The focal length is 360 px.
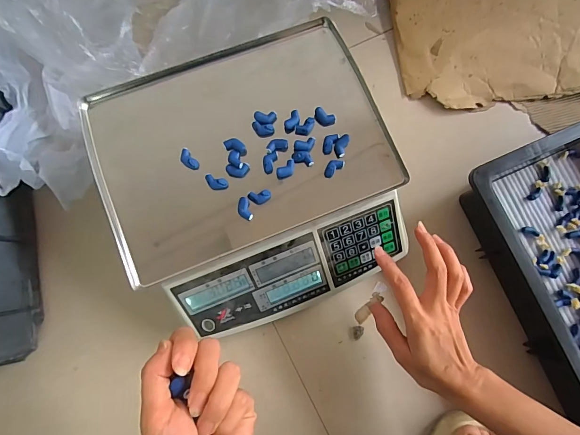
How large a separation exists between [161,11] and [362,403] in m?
0.56

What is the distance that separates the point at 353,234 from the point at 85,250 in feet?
1.05

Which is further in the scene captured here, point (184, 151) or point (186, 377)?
point (184, 151)

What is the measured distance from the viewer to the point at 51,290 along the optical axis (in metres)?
0.46

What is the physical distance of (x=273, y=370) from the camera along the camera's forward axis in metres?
0.44

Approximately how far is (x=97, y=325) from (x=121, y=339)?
0.105 feet

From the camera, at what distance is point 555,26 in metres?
0.50

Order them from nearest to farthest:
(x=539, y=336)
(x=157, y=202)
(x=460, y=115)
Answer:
1. (x=157, y=202)
2. (x=539, y=336)
3. (x=460, y=115)

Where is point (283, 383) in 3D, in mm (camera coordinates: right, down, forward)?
(-7, 200, 436)

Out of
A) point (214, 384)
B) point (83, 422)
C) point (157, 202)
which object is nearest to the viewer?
point (214, 384)

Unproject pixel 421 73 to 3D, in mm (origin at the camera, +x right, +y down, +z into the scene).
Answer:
(183, -200, 491)

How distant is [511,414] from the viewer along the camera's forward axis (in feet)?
1.02

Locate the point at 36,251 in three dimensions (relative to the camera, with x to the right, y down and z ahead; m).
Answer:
(-0.306, 0.041, 0.463)

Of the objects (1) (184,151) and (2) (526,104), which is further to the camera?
(2) (526,104)

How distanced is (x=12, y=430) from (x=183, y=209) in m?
0.34

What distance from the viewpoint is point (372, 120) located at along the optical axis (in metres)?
0.37

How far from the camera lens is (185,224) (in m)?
0.36

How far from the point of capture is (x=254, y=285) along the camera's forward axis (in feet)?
1.28

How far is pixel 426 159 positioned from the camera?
0.48 meters

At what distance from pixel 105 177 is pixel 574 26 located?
646mm

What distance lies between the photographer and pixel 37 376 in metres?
0.44

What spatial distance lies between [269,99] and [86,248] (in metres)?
0.28
